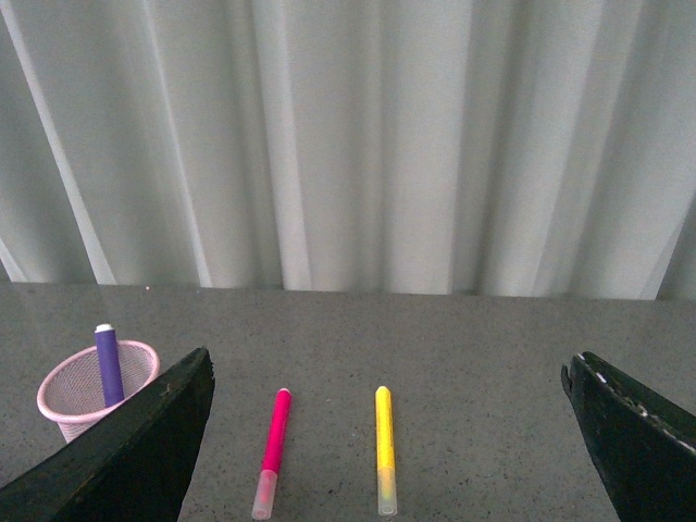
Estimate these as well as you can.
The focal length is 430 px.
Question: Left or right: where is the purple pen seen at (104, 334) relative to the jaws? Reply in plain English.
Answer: It's left for the purple pen seen at (104, 334).

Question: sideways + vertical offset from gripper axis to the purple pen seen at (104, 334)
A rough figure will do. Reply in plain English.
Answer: Shift 22 centimetres left and 16 centimetres down.

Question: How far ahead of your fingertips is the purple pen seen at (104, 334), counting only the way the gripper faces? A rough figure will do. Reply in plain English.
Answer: Looks like 21 centimetres.

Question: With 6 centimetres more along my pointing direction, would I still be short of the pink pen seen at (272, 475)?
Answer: Yes

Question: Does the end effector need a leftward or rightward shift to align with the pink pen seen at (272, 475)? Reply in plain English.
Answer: For the pink pen seen at (272, 475), it's left.

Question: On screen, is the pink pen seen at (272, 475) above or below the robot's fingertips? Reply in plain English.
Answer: The pink pen seen at (272, 475) appears below the robot's fingertips in the picture.

